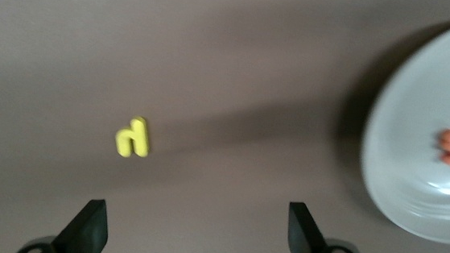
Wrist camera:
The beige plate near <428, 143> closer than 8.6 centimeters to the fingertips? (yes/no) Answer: no
